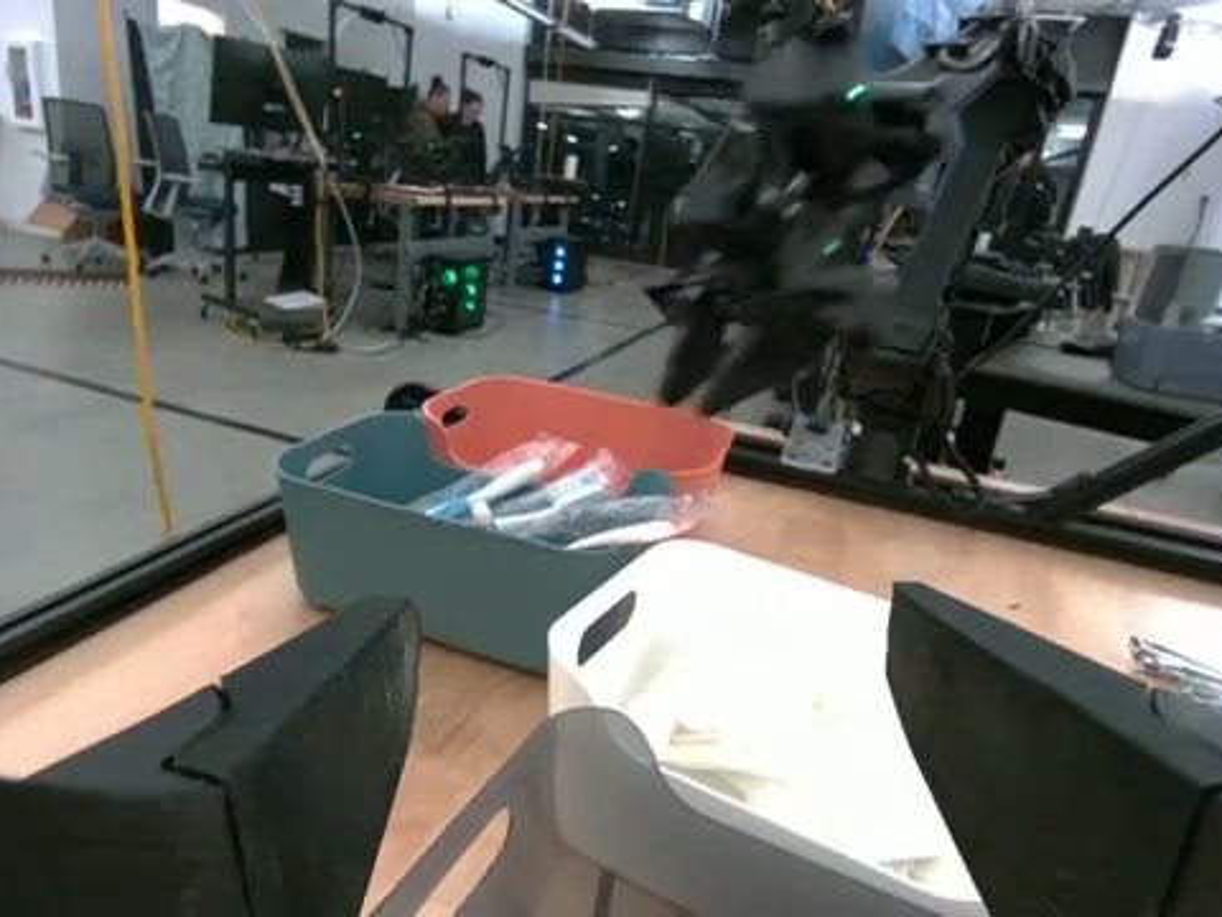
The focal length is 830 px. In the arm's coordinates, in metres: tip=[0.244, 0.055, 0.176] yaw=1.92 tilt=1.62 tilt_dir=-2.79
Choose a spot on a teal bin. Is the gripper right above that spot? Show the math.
Teal bin: at (492, 584)
Spot straight below the gripper: below the picture
Error right in the picture: about -0.034 m
Error up in the picture: about 0.259 m
Picture right, in the arm's axes = (cos(yaw), sin(yaw)) = (cos(1.92), sin(1.92)) = (-0.342, 0.940)
Picture up, in the arm's axes = (-sin(yaw), cos(yaw)) = (-0.940, -0.342)
Move = error right * picture right + error up * picture up = -0.034 * (-0.342, 0.940) + 0.259 * (-0.940, -0.342) = (-0.232, -0.121) m
New position = tip + move = (0.244, 0.055) + (-0.232, -0.121) = (0.012, -0.066) m
Length of the move = sqrt((-0.232)^2 + (-0.121)^2) = 0.262 m
Lined up (within 0.02 m)? 0.262 >= 0.02, so no
